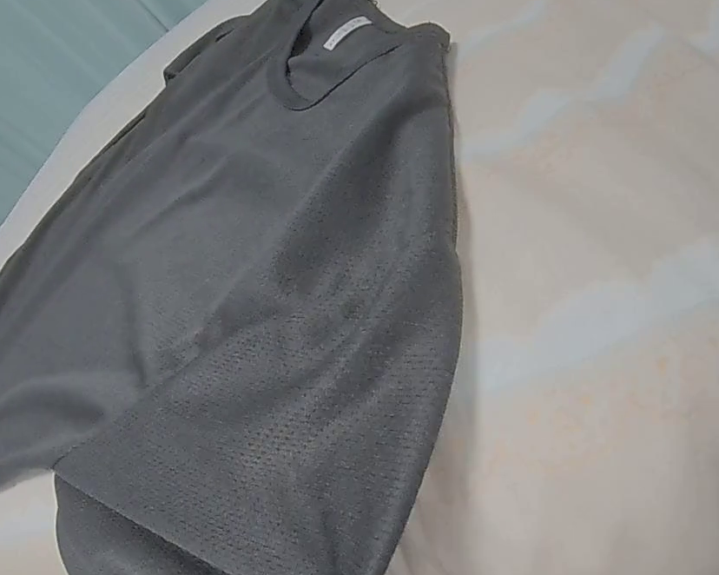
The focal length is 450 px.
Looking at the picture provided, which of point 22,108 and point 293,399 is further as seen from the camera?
point 22,108

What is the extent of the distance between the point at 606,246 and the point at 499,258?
26mm

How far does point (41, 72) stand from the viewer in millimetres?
1570

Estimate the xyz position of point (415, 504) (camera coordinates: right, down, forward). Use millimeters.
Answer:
(13, 49, 95)

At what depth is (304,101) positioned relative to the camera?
224mm

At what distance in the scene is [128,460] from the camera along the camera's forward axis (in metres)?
0.13

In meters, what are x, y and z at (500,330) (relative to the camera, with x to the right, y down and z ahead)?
(0.033, 0.009, 0.102)

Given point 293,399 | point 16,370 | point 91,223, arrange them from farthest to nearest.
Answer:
point 91,223, point 16,370, point 293,399

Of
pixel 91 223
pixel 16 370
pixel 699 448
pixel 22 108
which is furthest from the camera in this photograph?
pixel 22 108

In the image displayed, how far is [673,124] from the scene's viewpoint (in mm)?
108

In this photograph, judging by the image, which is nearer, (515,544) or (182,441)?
(515,544)

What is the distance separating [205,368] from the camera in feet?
0.43

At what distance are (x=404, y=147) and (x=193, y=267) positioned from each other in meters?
0.10

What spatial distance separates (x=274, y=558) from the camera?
8.8 cm

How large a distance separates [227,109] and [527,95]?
19.9cm

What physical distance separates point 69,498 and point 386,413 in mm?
135

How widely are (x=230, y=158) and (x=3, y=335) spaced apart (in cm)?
24.7

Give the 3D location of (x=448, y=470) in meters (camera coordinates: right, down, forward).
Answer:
(0.020, 0.040, 0.093)

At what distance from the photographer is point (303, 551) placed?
86mm

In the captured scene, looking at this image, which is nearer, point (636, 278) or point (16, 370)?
point (636, 278)

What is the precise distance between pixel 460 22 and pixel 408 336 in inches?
7.15

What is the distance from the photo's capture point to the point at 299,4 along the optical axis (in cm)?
32.0

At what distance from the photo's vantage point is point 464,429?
94 millimetres
